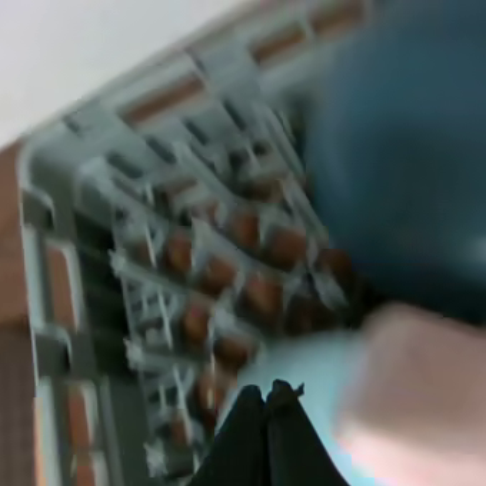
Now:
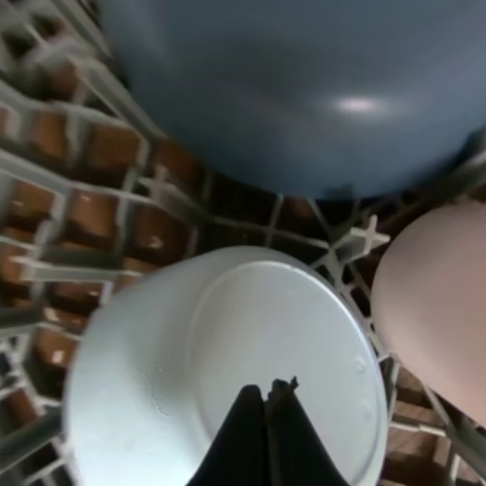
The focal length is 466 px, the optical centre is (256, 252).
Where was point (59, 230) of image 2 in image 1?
[235, 297]
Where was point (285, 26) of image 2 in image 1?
[439, 180]
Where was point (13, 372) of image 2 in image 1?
[178, 398]
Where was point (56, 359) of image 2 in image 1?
[209, 397]
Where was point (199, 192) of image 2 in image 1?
[350, 288]
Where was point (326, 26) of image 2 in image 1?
[472, 184]
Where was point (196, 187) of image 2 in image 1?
[348, 284]
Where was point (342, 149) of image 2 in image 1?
[473, 275]
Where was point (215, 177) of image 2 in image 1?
[365, 279]
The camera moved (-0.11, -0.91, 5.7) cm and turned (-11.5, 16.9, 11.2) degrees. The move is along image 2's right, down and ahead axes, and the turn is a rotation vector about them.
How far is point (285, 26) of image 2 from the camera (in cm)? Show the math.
Same point in image 1: (439, 180)
Lens distortion: small
With the camera's turn undone = (439, 180) rotated by (11.5, -16.9, -11.2) degrees = (273, 66)
Disparity in y = 66 - 26 = 40 px
Pixels from centre = 66 - 252 = -186 px
Depth = (focal length * move down - pixels from centre * move ahead) / disparity = (466 * (-0.91) - (-186) * 5.7) / 40 = (-424.06 - (-1060.2)) / 40 = 636.14 / 40 = 15.9 cm
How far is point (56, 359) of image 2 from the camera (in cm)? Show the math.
Same point in image 1: (209, 397)
Lens distortion: small
With the camera's turn undone = (209, 397) rotated by (11.5, -16.9, -11.2) degrees = (89, 325)
Disparity in y = 325 - 359 = -34 px
Pixels from centre = 325 - 252 = 73 px
Depth = (focal length * move down - pixels from centre * move ahead) / disparity = (466 * (-0.91) - 73 * 5.7) / (-34) = (-424.06 - 416.1) / (-34) = -840.16 / (-34) = 24.7 cm
